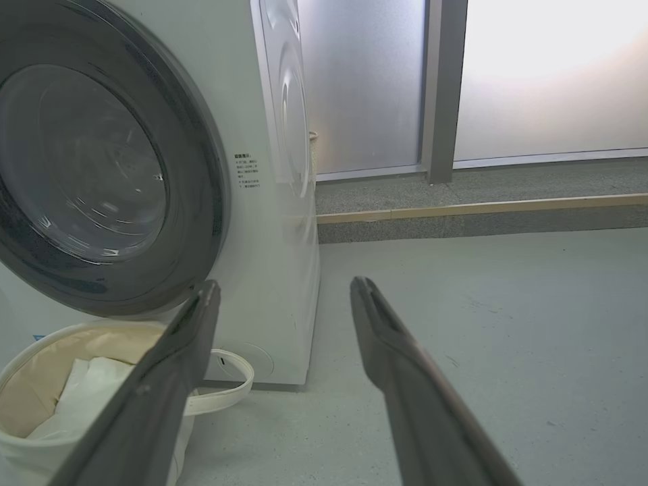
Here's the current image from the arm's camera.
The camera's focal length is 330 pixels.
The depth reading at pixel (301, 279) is 638 millimetres.
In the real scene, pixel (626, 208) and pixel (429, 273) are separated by 705 millimetres, point to point.
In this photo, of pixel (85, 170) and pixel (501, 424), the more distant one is pixel (501, 424).
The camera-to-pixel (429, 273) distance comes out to 1056 millimetres.
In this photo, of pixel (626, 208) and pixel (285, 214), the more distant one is pixel (626, 208).
